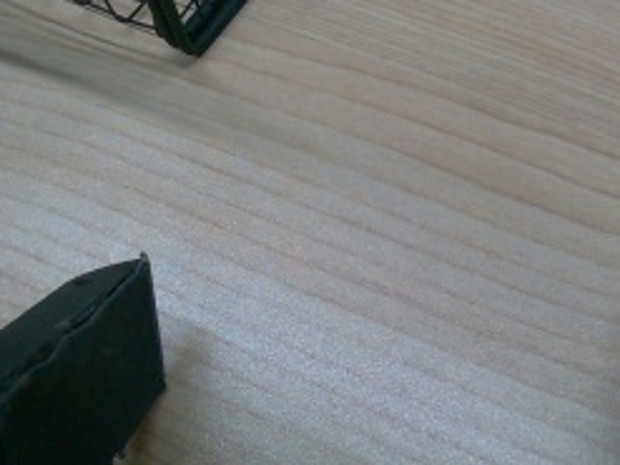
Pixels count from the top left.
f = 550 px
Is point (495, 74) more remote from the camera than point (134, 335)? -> yes
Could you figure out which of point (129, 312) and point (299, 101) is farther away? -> point (299, 101)
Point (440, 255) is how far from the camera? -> 4.1 in
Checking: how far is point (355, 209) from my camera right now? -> 4.4 in
